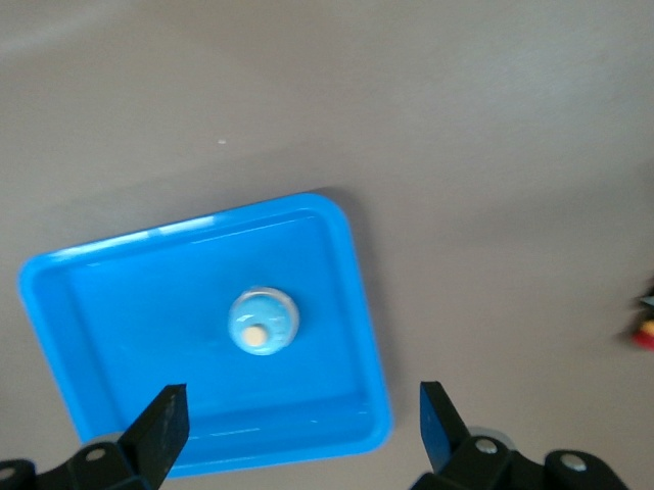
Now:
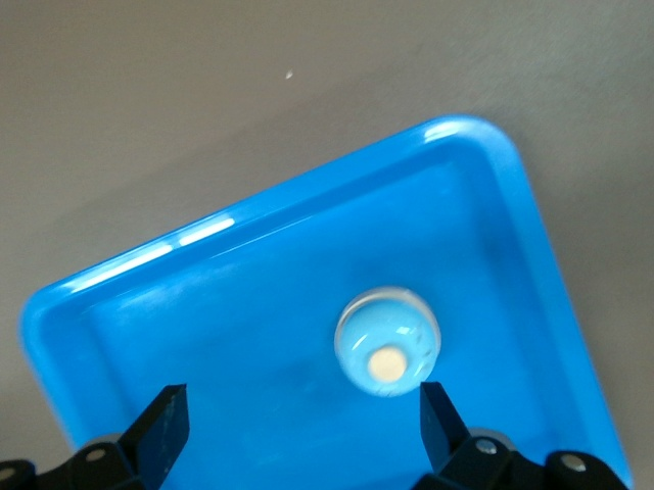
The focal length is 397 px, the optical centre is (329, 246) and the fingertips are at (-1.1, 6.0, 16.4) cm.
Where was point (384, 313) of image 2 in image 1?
[260, 305]
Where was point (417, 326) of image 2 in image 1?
[279, 315]
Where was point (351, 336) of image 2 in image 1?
[238, 316]
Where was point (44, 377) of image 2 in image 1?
[33, 315]
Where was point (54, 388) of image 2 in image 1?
[41, 324]
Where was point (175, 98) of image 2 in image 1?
[144, 141]
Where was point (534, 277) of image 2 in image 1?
[348, 298]
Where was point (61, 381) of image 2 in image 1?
[46, 320]
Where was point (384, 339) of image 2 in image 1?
[257, 321]
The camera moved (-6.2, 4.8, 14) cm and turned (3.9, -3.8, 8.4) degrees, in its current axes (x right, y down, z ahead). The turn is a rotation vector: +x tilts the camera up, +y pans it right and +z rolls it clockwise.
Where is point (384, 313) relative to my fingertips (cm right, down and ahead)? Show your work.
In image 1: (260, 305)
Lens distortion: small
Corrected for the turn = (260, 305) rotated by (-3.9, 3.8, -8.4) degrees = (297, 340)
Shift in x = 297 - 384 = -87 px
Pixels from centre = 297 - 329 = -32 px
Depth = (focal length * move right - pixels from centre * move ahead) / shift = (397 * (-6.2) - (-32) * 14) / (-87) = (-2461.4 - (-448)) / (-87) = -2013.4 / (-87) = 23.1 cm
Right of the camera = (x - centre x) * depth / focal length = (384 - 329) * 23.1 / 397 = 3.2 cm
Down from the camera = (y - centre y) * depth / focal length = (313 - 246) * 23.1 / 397 = 3.9 cm
Offset = (right, down, depth) - fingertips = (3.2, 3.9, 23.1) - (-1.1, 6.0, 16.4) = (4.3, -2.1, 6.7) cm
If I closed now, would that point be between the fingertips? no
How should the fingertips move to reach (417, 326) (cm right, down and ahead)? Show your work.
In image 1: (279, 315)
Lens distortion: small
Corrected for the turn = (279, 315) rotated by (-3.9, 3.8, -8.4) degrees = (318, 347)
Shift in x = 318 - 417 = -99 px
Pixels from centre = 318 - 329 = -11 px
Depth = (focal length * move right - pixels from centre * move ahead) / shift = (397 * (-6.2) - (-11) * 14) / (-99) = (-2461.4 - (-154)) / (-99) = -2307.4 / (-99) = 23.3 cm
Right of the camera = (x - centre x) * depth / focal length = (417 - 329) * 23.3 / 397 = 5.2 cm
Down from the camera = (y - centre y) * depth / focal length = (326 - 246) * 23.3 / 397 = 4.7 cm
Offset = (right, down, depth) - fingertips = (5.2, 4.7, 23.3) - (-1.1, 6.0, 16.4) = (6.3, -1.3, 6.9) cm
If I closed now, would that point be between the fingertips? no
